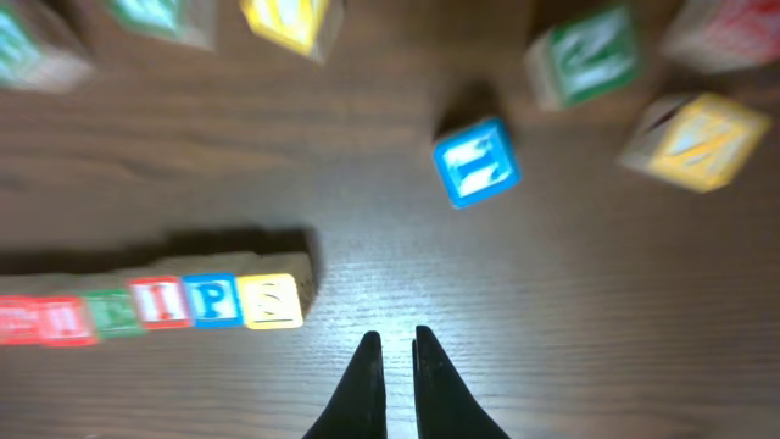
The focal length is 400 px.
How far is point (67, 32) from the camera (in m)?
0.201
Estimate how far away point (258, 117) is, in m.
0.208
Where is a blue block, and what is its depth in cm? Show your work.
Pixel: (475, 160)
Opposite edges: (441, 179), (511, 147)
Size in the image = √((511 - 441)² + (179 - 147)²) = 77 px
Real size ≈ 3.3 cm
Depth = focal length · real size / size in the image = 400 · 3.3 / 77 = 17.1 cm
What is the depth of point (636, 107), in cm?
19.0
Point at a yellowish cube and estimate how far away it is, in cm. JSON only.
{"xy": [700, 133], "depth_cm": 16.2}
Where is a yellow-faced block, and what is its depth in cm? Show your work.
Pixel: (266, 290)
Opposite edges: (242, 304), (299, 299)
Size in the image = √((299 - 242)² + (304 - 299)²) = 57 px
Real size ≈ 3.0 cm
Depth = focal length · real size / size in the image = 400 · 3.0 / 57 = 21.1 cm
